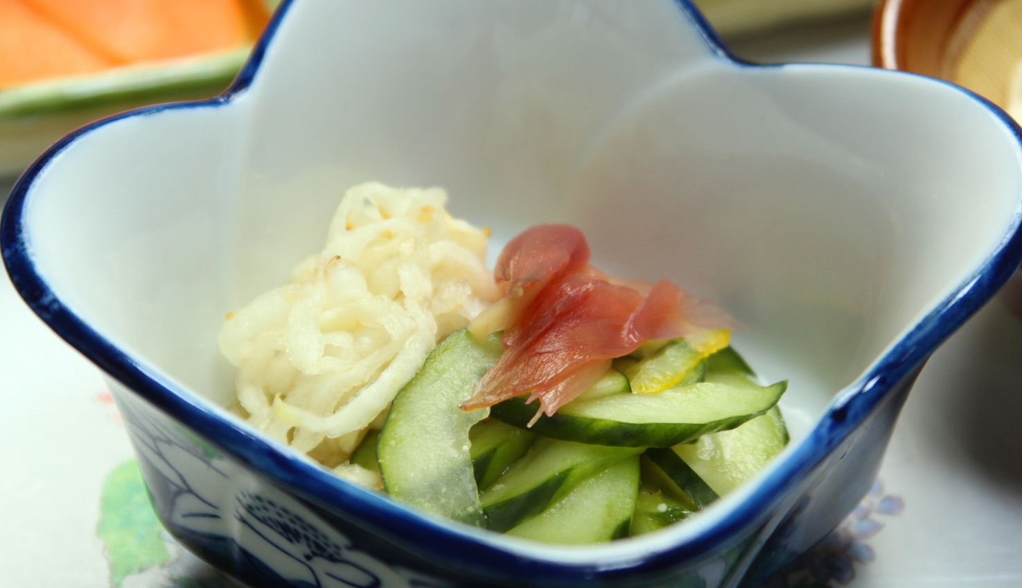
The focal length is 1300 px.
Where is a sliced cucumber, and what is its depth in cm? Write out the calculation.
Location: (650, 414)
Opposite edges: (495, 416), (779, 398)
Apparent span = sqrt((779 - 495)^2 + (416 - 398)^2) = 285 px
Actual span: about 3.0 cm
Distance from the camera = focal length * actual span / apparent span = 1300 * 3.0 / 285 = 13.7 cm
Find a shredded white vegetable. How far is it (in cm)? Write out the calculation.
Location: (357, 316)
Opposite edges: (253, 424), (451, 218)
Apparent span = sqrt((451 - 253)^2 + (424 - 218)^2) = 286 px
Actual span: about 3.3 cm
Distance from the camera = focal length * actual span / apparent span = 1300 * 3.3 / 286 = 15.0 cm
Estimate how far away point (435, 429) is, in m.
0.14
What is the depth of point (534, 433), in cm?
14.1
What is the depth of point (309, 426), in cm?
13.7
